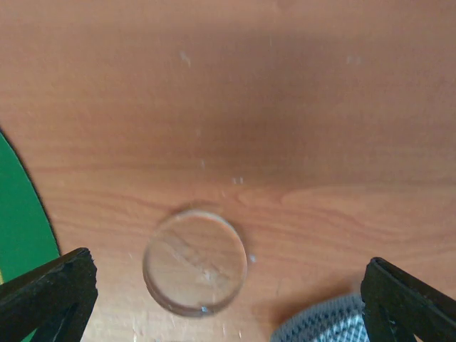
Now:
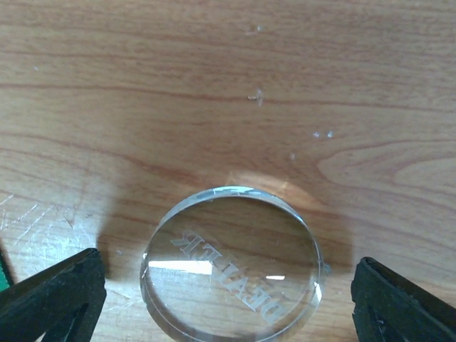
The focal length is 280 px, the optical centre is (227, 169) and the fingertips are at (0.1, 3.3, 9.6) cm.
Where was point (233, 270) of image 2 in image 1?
[195, 260]
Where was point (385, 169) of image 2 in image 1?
[275, 197]
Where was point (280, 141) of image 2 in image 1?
[215, 186]
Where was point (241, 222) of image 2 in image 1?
[199, 231]
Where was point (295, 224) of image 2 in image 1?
[229, 232]
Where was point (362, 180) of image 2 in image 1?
[263, 204]
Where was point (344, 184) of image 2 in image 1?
[253, 207]
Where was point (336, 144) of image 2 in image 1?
[246, 185]
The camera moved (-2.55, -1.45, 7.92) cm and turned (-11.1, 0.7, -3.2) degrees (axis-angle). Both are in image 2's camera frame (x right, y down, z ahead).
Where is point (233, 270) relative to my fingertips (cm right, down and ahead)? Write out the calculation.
Same point in image 1: (195, 260)
Lens distortion: small
With the camera's turn undone = (195, 260) rotated by (11.1, -0.7, 3.2) degrees = (190, 201)
Disparity in y = 201 - 270 = -69 px
Pixels from centre = 201 - 169 = 32 px
Depth = (focal length × move down - pixels from centre × move ahead) / disparity = (280 × (-1.45) - 32 × 7.92) / (-69) = (-406 - 253.44) / (-69) = -659.44 / (-69) = 9.6 cm
Right of the camera = (x - centre x) × depth / focal length = (233 - 227) × 9.6 / 280 = 0.2 cm
Down from the camera = (y - centre y) × depth / focal length = (270 - 169) × 9.6 / 280 = 3.5 cm
Offset = (right, down, depth) - fingertips = (0.2, 3.5, 9.6) - (0.1, 3.3, 9.6) = (0.1, 0.2, 0.0) cm
Would closing now pinch that exact spot? yes
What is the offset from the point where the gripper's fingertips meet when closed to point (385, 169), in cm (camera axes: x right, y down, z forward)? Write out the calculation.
Same point in image 1: (275, 197)
Lens distortion: small
With the camera's turn undone = (275, 197) rotated by (11.1, -0.7, 3.2) degrees = (271, 145)
Disparity in x = 271 - 385 = -114 px
Pixels from centre = 271 - 227 = 44 px
Depth = (focal length × move right - pixels from centre × move ahead) / disparity = (280 × (-2.55) - 44 × 7.92) / (-114) = (-714 - 348.48) / (-114) = -1062.48 / (-114) = 9.3 cm
Right of the camera = (x - centre x) × depth / focal length = (385 - 227) × 9.3 / 280 = 5.2 cm
Down from the camera = (y - centre y) × depth / focal length = (169 - 169) × 9.3 / 280 = 0.0 cm
Offset = (right, down, depth) - fingertips = (5.2, 0.0, 9.3) - (0.1, 3.3, 9.6) = (5.1, -3.3, -0.3) cm
Would closing now pinch that exact spot? no
